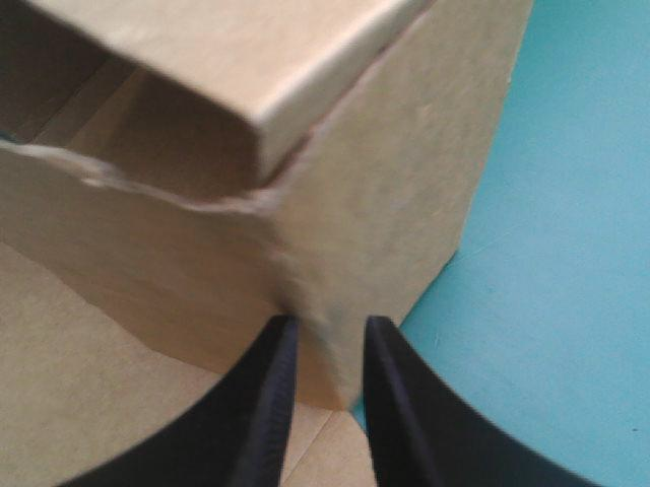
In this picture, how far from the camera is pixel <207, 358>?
23.9 centimeters
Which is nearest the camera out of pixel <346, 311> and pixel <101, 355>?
pixel <346, 311>
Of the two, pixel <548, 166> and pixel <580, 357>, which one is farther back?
pixel <548, 166>
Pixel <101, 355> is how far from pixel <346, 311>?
20.0 centimeters
